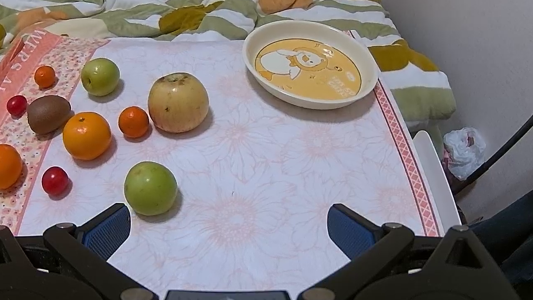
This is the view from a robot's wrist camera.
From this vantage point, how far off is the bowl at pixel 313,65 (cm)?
45.5 centimetres
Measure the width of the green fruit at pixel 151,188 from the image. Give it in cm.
5.1 centimetres
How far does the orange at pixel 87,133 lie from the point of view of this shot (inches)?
12.7 inches
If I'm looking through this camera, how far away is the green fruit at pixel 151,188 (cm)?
27.9 centimetres
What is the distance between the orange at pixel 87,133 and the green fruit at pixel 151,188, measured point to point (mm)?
109 millimetres
